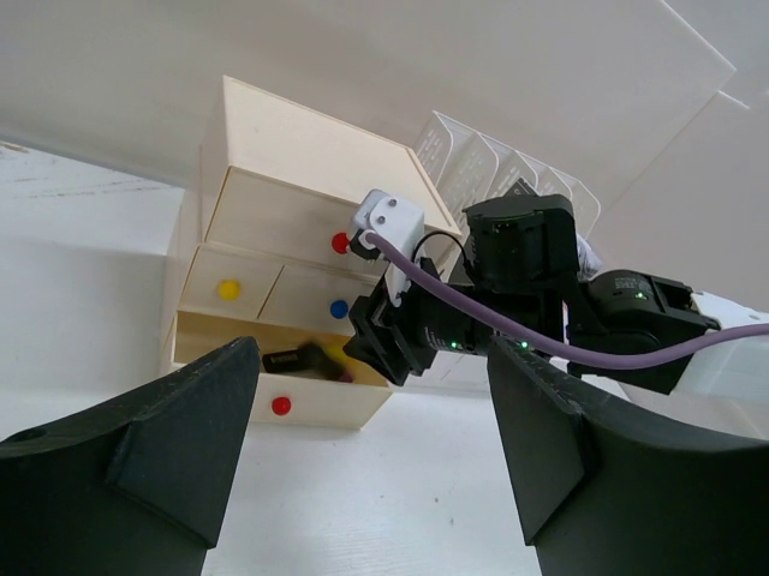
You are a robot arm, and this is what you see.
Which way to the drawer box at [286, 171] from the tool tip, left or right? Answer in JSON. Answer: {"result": "left"}
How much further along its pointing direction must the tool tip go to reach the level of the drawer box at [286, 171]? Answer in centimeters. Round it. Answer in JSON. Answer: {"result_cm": 24}
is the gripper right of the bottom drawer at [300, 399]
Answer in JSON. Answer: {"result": true}
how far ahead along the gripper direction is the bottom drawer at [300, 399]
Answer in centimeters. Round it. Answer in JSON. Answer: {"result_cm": 13}
